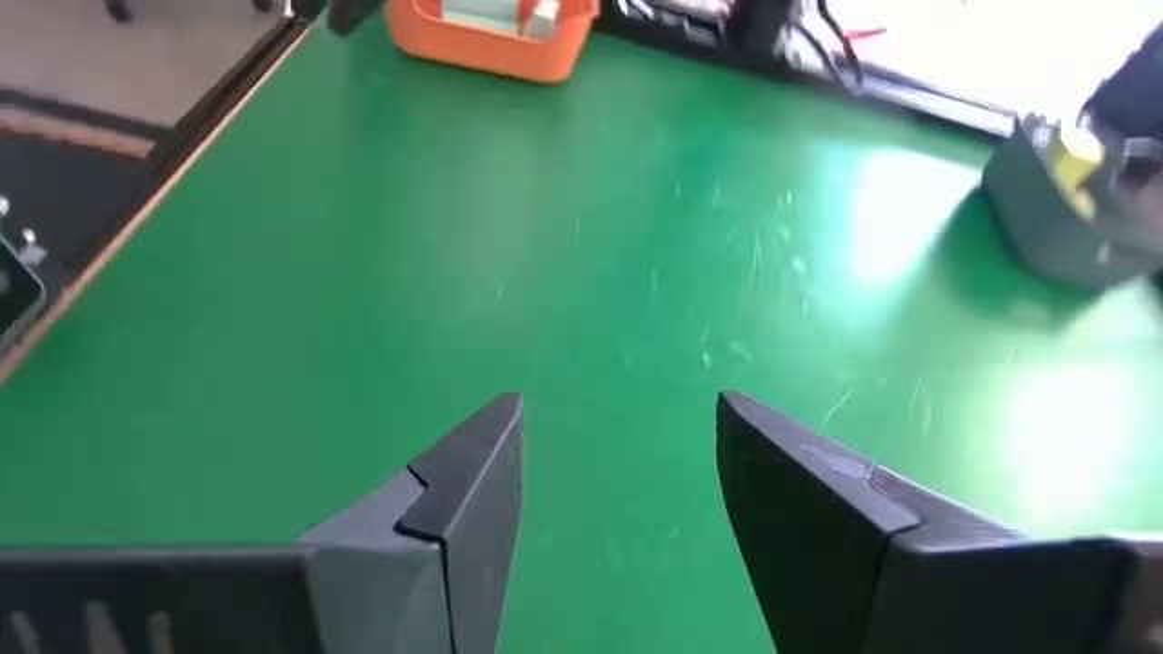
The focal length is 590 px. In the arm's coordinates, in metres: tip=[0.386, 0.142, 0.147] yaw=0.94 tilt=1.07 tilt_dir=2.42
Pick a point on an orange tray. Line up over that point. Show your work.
Orange tray: at (458, 44)
Where the gripper would land: (535, 621)
Gap right in the image: about -0.076 m
Gap up in the image: about 0.364 m
Image right, in the arm's axes = (cos(yaw), sin(yaw)) = (cos(0.94), sin(0.94)) = (0.590, 0.808)
Image up, in the arm's axes = (-sin(yaw), cos(yaw)) = (-0.808, 0.590)
Move = gap right * image right + gap up * image up = -0.076 * (0.590, 0.808) + 0.364 * (-0.808, 0.590) = (-0.339, 0.153) m
New position = tip + move = (0.386, 0.142) + (-0.339, 0.153) = (0.047, 0.295) m
Length of the move = sqrt((-0.339)^2 + 0.153^2) = 0.372 m
Lined up to begin with (within 0.02 m)? 0.372 >= 0.02, so no
